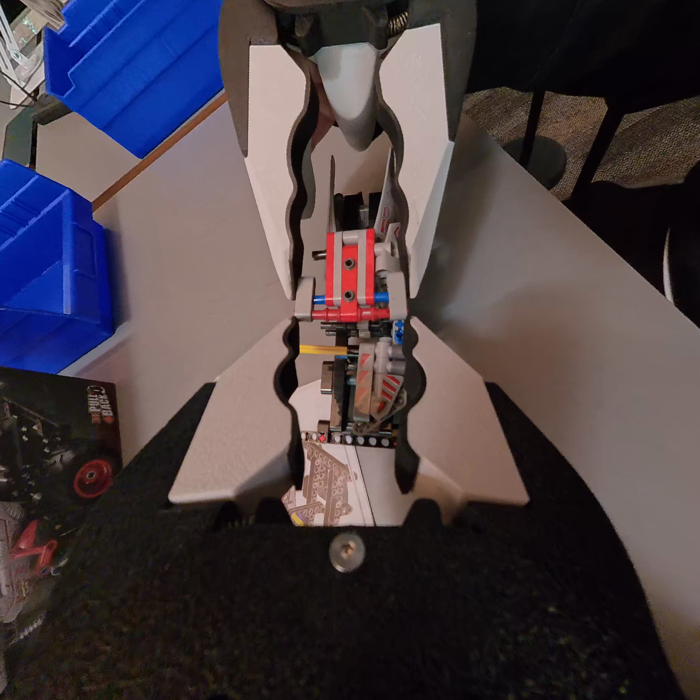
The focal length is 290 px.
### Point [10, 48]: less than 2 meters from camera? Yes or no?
Yes.

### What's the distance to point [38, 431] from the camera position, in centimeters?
23.8 centimeters.

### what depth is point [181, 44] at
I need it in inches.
13.7 inches.

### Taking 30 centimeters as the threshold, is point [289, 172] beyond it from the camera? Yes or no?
No.

